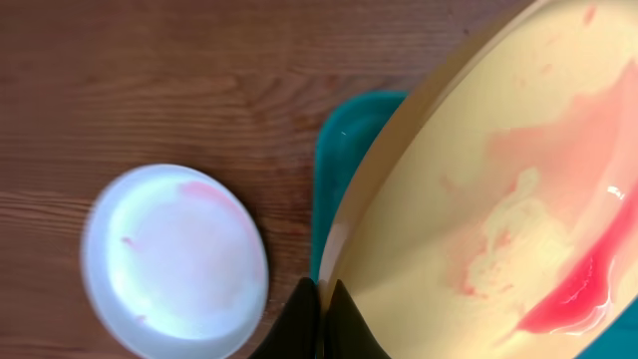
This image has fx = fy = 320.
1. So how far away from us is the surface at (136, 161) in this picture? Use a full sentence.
The surface at (136, 161) lies at roughly 12 in from the camera.
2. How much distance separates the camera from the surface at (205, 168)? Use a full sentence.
In camera coordinates, the surface at (205, 168) has a depth of 12 in.
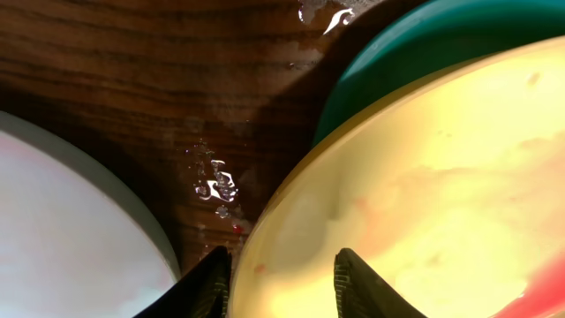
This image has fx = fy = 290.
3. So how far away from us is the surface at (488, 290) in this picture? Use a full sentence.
The surface at (488, 290) lies at roughly 6 in from the camera.
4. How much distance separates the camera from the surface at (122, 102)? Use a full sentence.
In camera coordinates, the surface at (122, 102) has a depth of 4 in.
